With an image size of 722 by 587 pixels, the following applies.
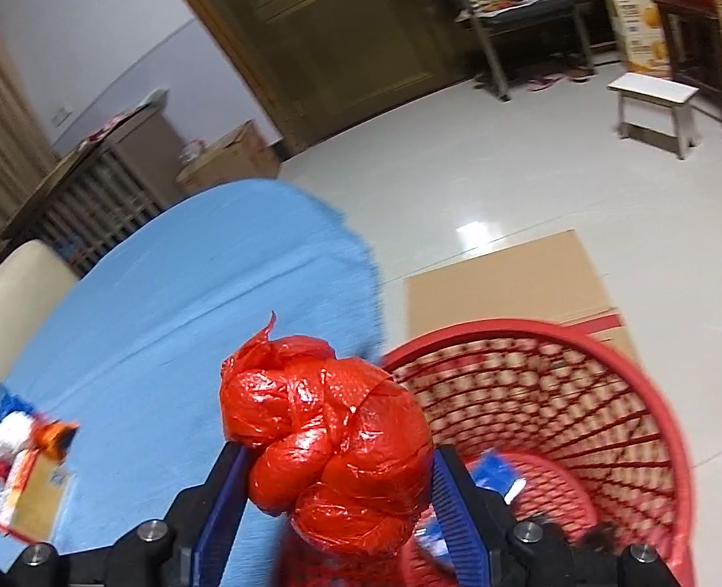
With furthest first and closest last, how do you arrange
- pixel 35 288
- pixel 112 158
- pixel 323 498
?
pixel 112 158
pixel 35 288
pixel 323 498

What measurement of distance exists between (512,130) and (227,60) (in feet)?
5.536

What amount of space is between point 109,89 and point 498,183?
2.411 meters

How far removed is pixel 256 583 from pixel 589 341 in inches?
9.10

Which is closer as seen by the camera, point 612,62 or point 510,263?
point 510,263

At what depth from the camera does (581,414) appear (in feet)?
0.813

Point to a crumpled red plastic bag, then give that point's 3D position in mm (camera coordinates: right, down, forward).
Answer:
(335,446), at (-6, 40, 103)

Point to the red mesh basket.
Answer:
[563, 419]

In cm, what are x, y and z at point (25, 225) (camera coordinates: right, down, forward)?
(-203.6, -49.4, 191.1)

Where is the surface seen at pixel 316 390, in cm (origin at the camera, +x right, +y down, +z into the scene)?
(-1.2, 2.6, 11.1)

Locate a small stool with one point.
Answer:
(654,103)

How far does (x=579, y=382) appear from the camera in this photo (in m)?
0.238

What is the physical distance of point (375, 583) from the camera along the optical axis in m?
0.243

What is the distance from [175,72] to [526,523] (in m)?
2.783

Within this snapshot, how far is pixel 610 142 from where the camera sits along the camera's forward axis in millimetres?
1312

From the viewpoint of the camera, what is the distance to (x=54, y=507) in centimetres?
24.7

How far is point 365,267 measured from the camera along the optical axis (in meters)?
0.319

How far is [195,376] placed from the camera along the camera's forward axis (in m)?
0.292

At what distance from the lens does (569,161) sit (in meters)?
1.336

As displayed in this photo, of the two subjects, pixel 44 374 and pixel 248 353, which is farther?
pixel 44 374
